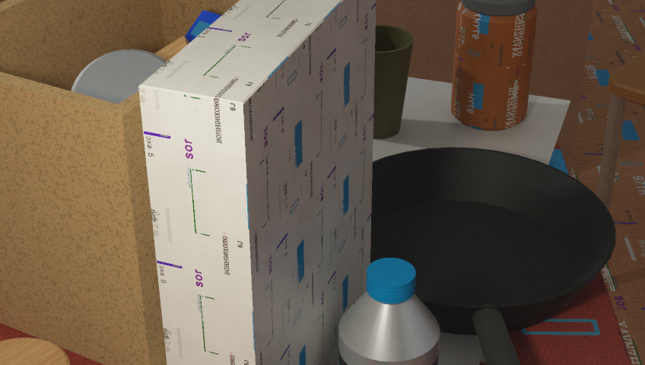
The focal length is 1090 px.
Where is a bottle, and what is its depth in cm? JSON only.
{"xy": [389, 321], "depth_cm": 66.2}
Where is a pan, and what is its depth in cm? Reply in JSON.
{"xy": [488, 238], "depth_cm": 94.5}
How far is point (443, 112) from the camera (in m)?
1.155
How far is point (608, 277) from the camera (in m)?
2.227
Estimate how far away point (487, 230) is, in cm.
95.7
